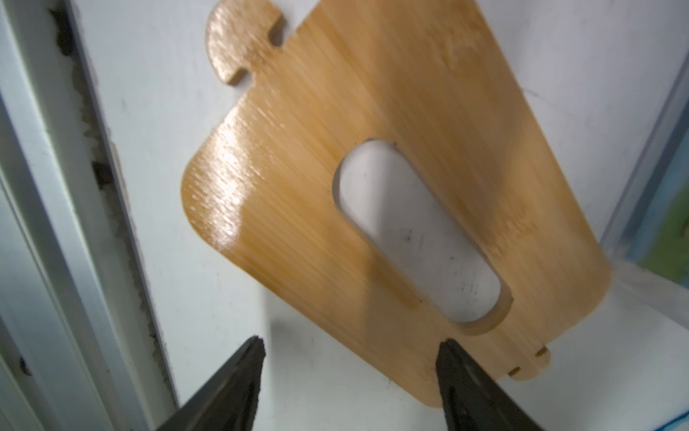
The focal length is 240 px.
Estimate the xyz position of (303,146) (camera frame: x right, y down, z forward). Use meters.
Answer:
(-0.014, -0.021, 0.080)

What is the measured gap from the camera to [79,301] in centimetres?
9.6

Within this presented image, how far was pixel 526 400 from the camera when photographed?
15.1cm

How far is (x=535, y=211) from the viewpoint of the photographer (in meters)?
0.098

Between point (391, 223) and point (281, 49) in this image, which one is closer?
point (281, 49)

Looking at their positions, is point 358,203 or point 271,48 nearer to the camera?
point 271,48

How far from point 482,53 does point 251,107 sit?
0.244 feet

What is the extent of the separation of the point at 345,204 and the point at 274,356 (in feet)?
0.263

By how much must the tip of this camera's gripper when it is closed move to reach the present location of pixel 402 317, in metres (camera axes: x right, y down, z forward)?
(0.025, -0.007, 0.014)

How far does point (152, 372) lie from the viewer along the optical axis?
0.115 meters

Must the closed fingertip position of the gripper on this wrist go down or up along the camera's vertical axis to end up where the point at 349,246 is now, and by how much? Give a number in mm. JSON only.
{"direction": "up", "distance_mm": 39}

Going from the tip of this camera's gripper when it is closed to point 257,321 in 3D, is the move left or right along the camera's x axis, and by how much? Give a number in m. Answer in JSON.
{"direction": "left", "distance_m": 0.041}

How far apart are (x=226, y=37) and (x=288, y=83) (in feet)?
0.065

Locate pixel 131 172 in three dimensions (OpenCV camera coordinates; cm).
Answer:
(-7.3, -1.3, 8.2)

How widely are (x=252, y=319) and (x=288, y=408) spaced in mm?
60

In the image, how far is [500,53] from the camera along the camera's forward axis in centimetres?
7.7

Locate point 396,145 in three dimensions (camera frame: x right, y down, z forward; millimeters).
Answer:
(17, -22, 83)

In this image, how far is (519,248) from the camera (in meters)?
0.103

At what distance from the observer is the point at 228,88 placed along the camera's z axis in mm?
77

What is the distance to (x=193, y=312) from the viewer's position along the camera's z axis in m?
0.104

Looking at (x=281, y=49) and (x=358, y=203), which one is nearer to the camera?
(x=281, y=49)

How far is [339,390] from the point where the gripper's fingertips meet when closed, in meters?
0.053

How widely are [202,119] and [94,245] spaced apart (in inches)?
2.47

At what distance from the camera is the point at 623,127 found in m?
0.095

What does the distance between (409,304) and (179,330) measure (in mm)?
102
